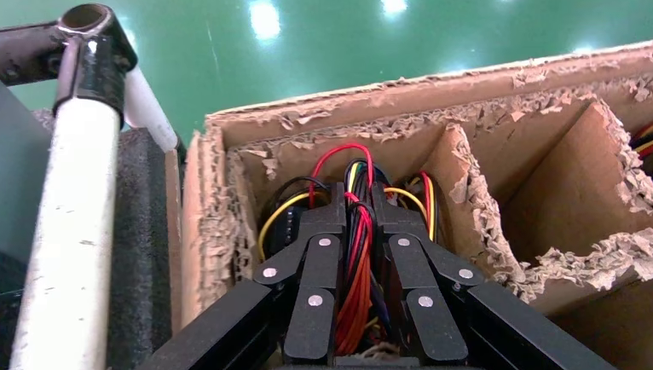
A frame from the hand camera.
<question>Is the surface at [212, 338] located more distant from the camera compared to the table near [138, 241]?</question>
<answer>No.</answer>
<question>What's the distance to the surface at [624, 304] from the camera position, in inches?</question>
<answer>6.7 in.</answer>
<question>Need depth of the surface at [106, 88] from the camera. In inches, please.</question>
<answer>8.0 in.</answer>
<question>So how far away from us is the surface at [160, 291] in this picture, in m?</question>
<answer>0.221 m.</answer>
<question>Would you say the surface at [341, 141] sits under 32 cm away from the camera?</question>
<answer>Yes.</answer>
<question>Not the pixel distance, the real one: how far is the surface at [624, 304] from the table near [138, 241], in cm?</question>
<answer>26.4 cm.</answer>
